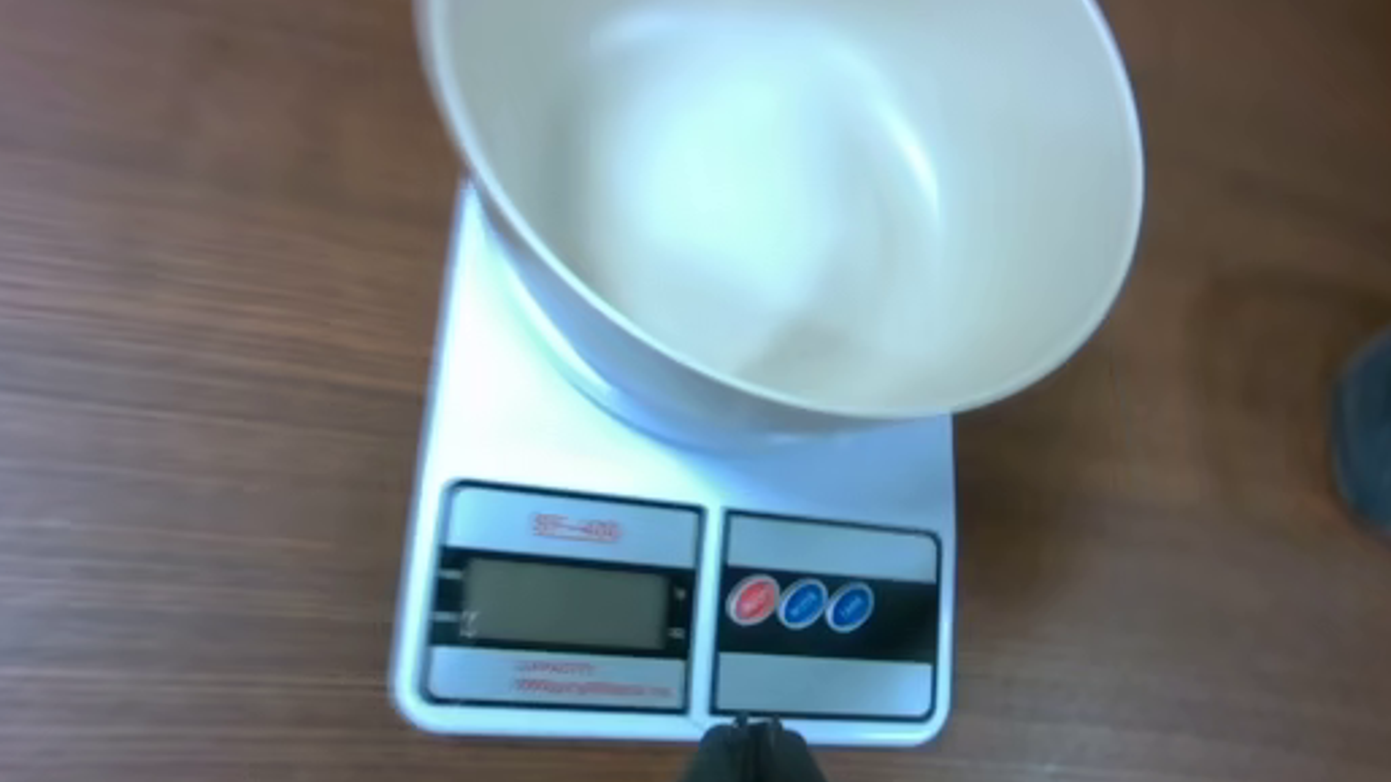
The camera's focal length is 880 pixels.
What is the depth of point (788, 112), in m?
0.264
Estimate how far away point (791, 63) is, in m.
0.262
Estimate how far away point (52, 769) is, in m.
0.199
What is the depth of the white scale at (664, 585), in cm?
25.0
